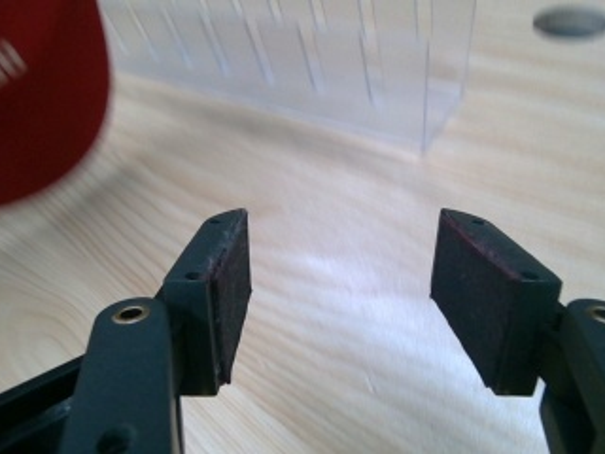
Estimate the distance between the camera and the spot at (462, 434). 14.4 cm
How far away from the viewer does the spot at (500, 413) sit? 14.6 cm
Tell me the distance between the spot at (560, 229) and the spot at (86, 335). 22.7 cm
